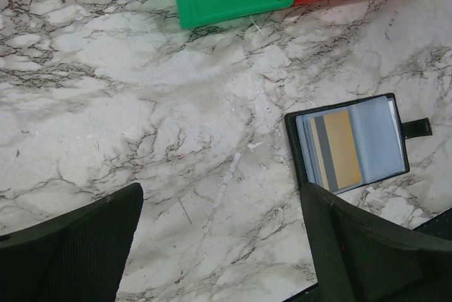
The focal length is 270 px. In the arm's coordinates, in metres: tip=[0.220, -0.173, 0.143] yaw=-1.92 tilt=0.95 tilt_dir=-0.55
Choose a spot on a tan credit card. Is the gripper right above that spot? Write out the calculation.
Tan credit card: pixel (334, 146)
Spot straight below the gripper: (191, 178)
Gap right in the picture ~ 0.161 m
Gap up in the picture ~ 0.034 m
Picture right, in the arm's axes = (cos(yaw), sin(yaw)) = (cos(-1.92), sin(-1.92)) = (-0.342, -0.940)
Picture up, in the arm's axes = (-sin(yaw), cos(yaw)) = (0.940, -0.342)
Move = gap right * picture right + gap up * picture up = 0.161 * (-0.342, -0.940) + 0.034 * (0.940, -0.342) = (-0.023, -0.163) m
Target = tip + move = (0.220, -0.173) + (-0.023, -0.163) = (0.197, -0.336) m
Distance to move = sqrt((-0.023)**2 + (-0.163)**2) = 0.165 m
Lined up (within 0.02 m)? 0.165 >= 0.02, so no
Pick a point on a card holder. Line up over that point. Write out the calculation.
Card holder: pixel (348, 135)
Spot straight below the gripper: (191, 178)
Gap right in the picture ~ 0.180 m
Gap up in the picture ~ 0.047 m
Picture right, in the arm's axes = (cos(yaw), sin(yaw)) = (cos(-1.92), sin(-1.92)) = (-0.342, -0.940)
Picture up, in the arm's axes = (-sin(yaw), cos(yaw)) = (0.940, -0.342)
Move = gap right * picture right + gap up * picture up = 0.180 * (-0.342, -0.940) + 0.047 * (0.940, -0.342) = (-0.017, -0.185) m
Target = tip + move = (0.220, -0.173) + (-0.017, -0.185) = (0.203, -0.358) m
Distance to move = sqrt((-0.017)**2 + (-0.185)**2) = 0.186 m
Lined up before moving (within 0.02 m)? 0.186 >= 0.02, so no
